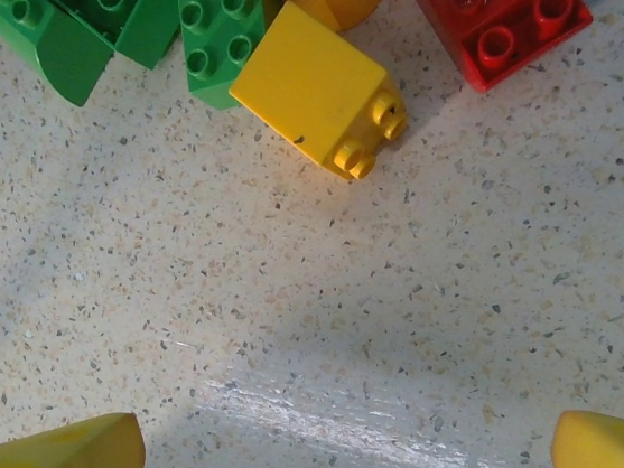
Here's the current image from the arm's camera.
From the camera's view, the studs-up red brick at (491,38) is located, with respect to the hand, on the right.
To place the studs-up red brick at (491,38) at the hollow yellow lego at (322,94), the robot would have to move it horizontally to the left in the image.
